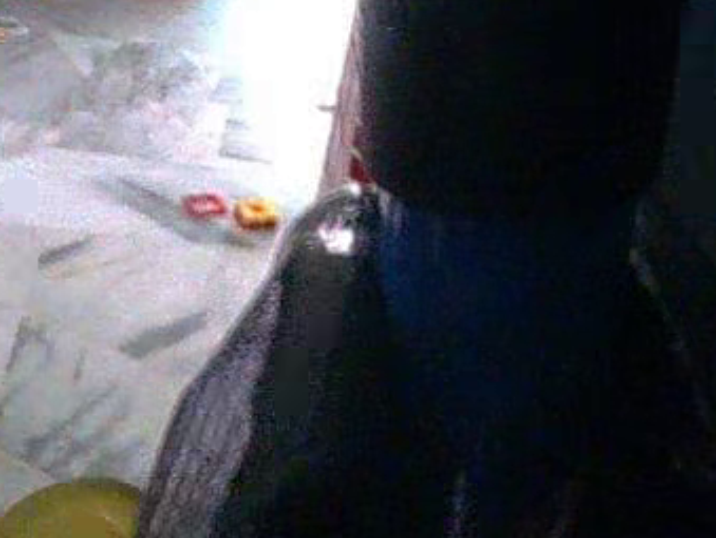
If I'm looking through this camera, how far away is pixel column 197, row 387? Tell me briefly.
Depth: 2.9 inches.
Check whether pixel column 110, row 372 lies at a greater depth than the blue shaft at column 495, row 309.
Yes.
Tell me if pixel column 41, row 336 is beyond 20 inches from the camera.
Yes.
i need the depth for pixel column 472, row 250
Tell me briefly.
Approximately 2.4 inches.
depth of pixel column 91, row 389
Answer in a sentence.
Pixel column 91, row 389 sits about 48.8 inches away.
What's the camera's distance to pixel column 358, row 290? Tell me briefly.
Roughly 2.8 inches from the viewpoint.
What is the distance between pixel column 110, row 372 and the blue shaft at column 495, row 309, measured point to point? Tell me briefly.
About 50.0 inches apart.
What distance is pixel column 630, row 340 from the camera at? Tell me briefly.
2.6 inches, roughly.
